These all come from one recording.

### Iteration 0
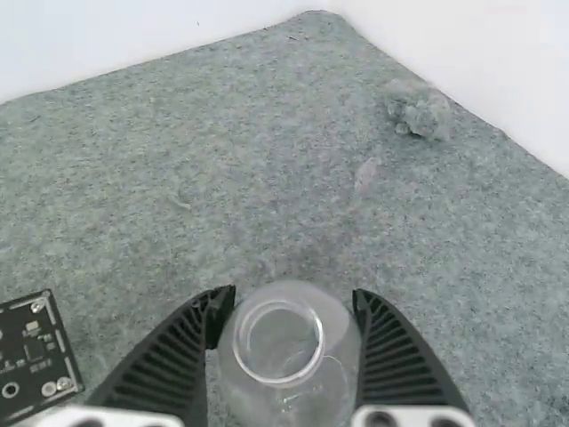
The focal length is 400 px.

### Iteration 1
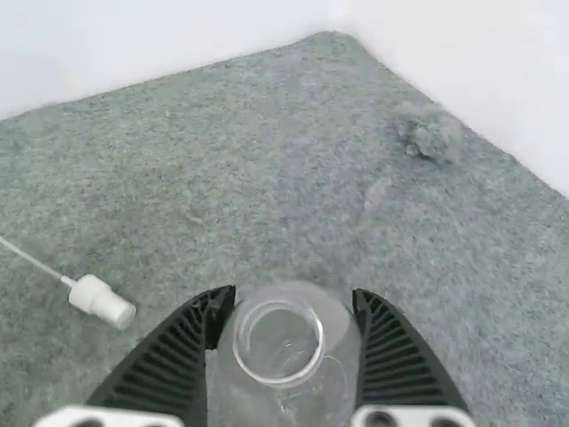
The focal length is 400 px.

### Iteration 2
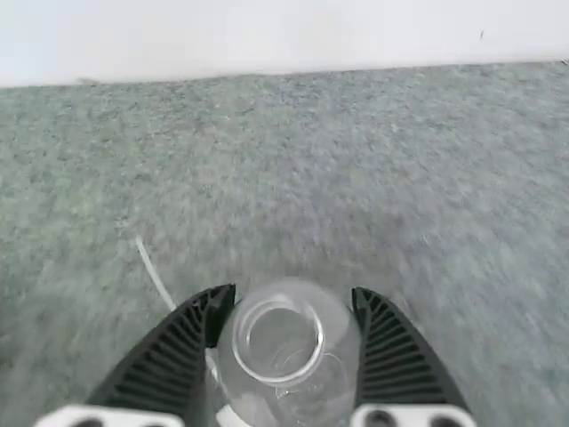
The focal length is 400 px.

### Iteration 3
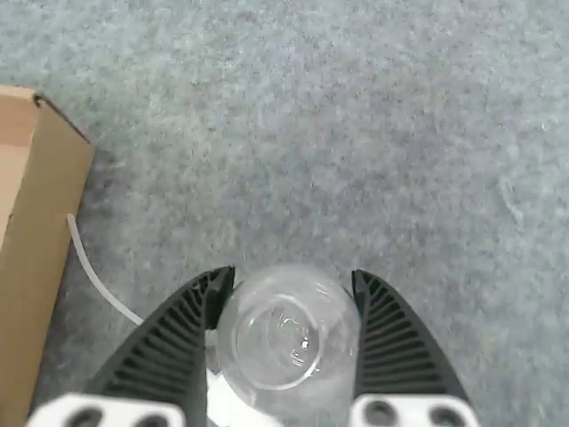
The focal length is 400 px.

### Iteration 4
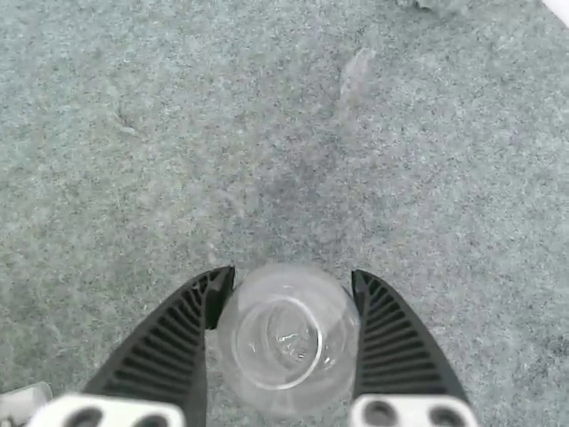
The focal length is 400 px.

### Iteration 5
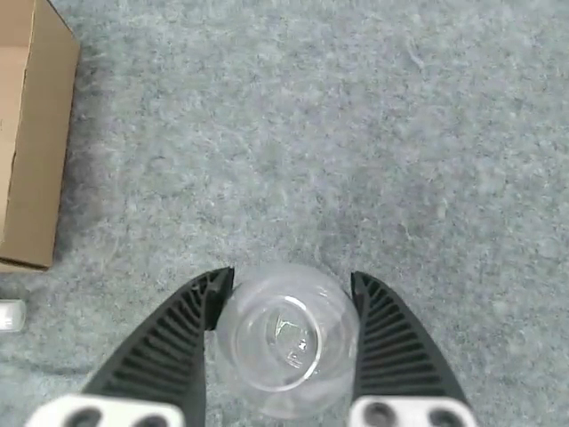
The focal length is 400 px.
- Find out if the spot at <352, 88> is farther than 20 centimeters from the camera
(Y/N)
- Y
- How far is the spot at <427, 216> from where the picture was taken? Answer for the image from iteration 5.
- About 25.9 centimeters
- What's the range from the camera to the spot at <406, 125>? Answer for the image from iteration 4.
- About 30.1 centimeters
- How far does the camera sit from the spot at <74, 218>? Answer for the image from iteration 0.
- About 32.0 centimeters
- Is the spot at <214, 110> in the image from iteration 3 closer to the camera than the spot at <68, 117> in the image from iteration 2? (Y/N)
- Y
